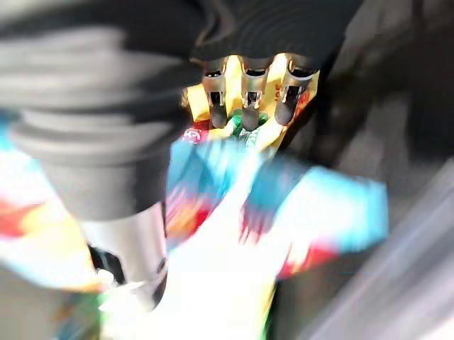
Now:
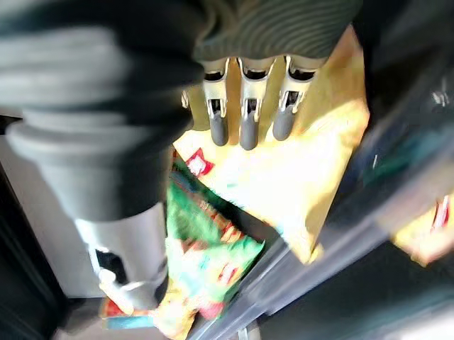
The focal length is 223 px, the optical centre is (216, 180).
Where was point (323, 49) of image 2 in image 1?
on the gripper
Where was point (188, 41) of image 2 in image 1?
on the gripper
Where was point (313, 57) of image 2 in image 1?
on the gripper
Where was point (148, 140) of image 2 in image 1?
on the gripper
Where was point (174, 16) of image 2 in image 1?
on the gripper
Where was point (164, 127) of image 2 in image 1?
on the gripper
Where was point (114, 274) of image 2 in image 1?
on the gripper
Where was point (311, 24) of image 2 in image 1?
on the gripper
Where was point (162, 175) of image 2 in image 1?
on the gripper
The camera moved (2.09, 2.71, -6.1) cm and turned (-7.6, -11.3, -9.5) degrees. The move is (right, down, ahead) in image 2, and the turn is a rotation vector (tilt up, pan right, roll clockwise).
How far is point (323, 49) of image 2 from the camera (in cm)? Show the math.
Same point in image 1: it moves with the camera, so can't triangulate
Depth ≈ 7.7 cm
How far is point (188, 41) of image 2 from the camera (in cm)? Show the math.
Same point in image 1: it moves with the camera, so can't triangulate
Depth ≈ 5.0 cm
